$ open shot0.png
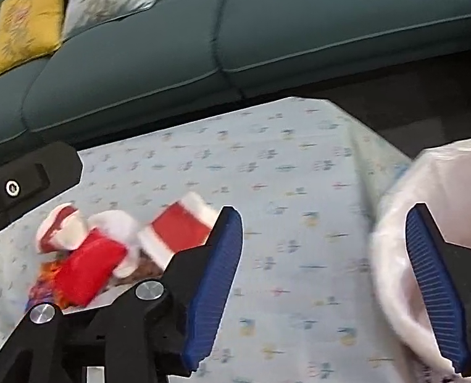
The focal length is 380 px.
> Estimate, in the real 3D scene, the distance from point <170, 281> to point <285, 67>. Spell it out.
eighty-three centimetres
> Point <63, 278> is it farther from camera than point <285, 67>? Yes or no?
no
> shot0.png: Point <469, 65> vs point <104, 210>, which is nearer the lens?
point <104, 210>
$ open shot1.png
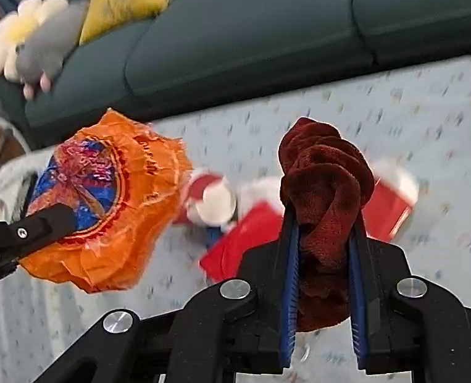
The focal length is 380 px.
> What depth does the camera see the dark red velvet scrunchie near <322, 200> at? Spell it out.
eleven centimetres
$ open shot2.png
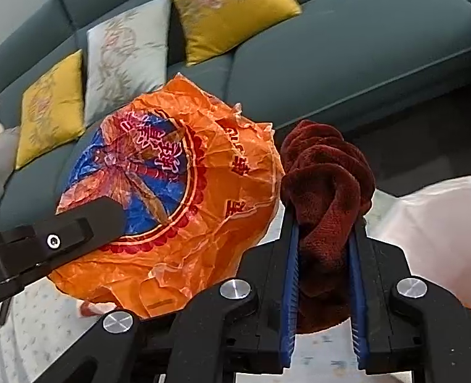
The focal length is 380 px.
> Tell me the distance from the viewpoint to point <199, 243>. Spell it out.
fifteen centimetres
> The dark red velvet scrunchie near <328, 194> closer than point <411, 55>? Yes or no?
yes
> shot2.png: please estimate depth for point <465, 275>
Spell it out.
forty-seven centimetres
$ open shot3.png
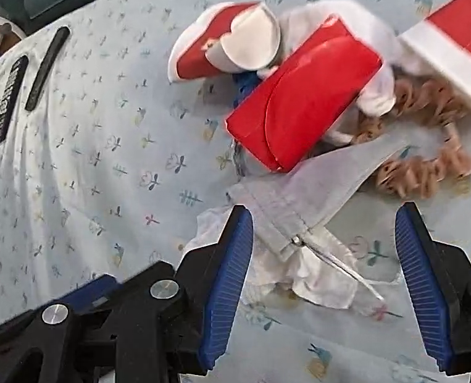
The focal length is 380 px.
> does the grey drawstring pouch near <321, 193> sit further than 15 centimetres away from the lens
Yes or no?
yes
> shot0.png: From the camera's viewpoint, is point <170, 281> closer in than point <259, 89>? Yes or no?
yes
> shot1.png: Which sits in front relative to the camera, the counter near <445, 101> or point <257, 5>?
the counter near <445, 101>
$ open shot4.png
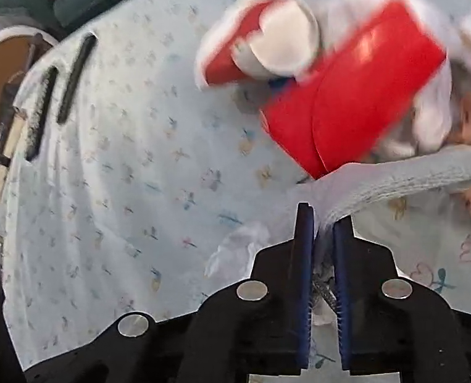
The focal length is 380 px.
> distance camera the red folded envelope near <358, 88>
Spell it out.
sixteen centimetres
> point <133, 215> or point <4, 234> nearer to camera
point <133, 215>
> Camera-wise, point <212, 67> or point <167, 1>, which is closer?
point <212, 67>
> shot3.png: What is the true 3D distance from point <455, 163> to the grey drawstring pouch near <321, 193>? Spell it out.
eight centimetres
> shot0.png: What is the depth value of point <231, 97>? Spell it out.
ninety-nine centimetres
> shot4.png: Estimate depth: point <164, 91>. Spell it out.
thirty-seven centimetres
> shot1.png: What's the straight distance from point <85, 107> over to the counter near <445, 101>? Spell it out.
one hundred seventeen centimetres
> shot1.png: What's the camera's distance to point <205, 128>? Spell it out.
fifty-nine centimetres
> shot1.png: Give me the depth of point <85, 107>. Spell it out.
one hundred twenty-five centimetres
